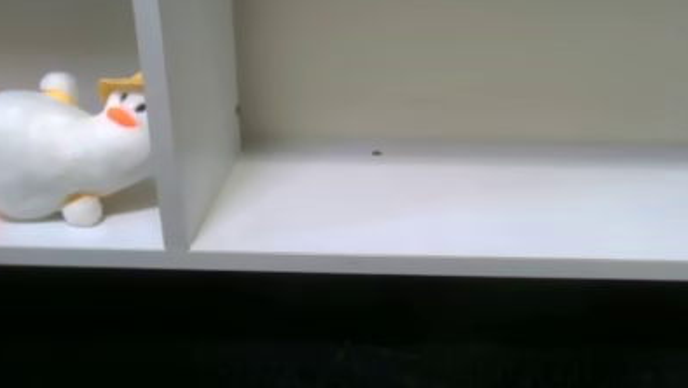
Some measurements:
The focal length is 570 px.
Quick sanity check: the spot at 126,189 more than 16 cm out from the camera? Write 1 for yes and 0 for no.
1
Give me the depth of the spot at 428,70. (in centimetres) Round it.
46 cm
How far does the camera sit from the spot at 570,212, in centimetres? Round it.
37 cm
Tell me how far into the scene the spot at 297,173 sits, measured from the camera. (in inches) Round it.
17 in
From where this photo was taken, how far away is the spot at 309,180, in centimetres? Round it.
41 cm
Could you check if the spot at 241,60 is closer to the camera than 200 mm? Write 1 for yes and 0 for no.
0
